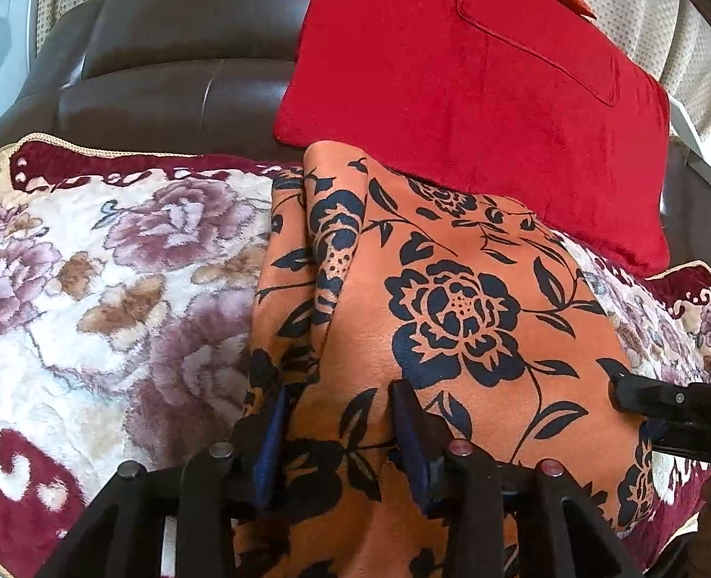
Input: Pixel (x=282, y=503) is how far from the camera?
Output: 80 millimetres
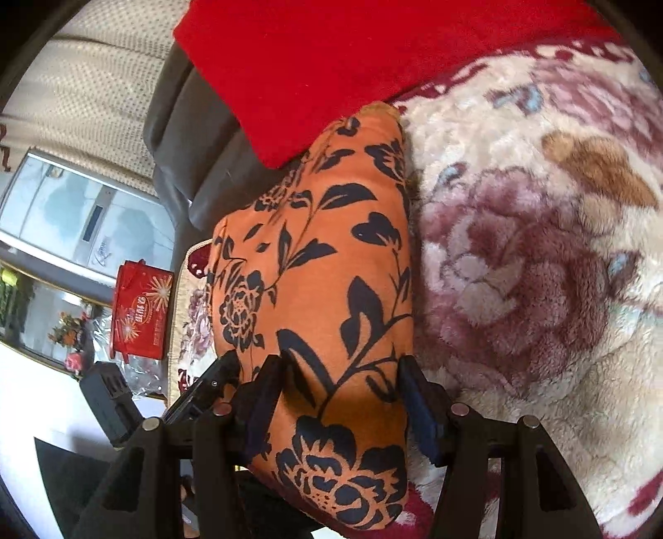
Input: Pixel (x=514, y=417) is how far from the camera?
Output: 110 millimetres
